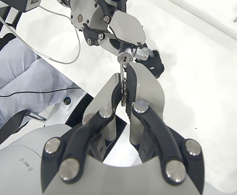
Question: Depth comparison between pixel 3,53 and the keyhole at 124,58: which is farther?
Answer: pixel 3,53

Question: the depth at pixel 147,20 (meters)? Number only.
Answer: 0.406

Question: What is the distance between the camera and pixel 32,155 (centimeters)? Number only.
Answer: 38.4

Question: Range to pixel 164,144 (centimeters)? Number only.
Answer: 6.9

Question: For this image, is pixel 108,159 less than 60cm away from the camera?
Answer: nope

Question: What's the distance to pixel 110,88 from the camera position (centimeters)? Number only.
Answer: 11.2

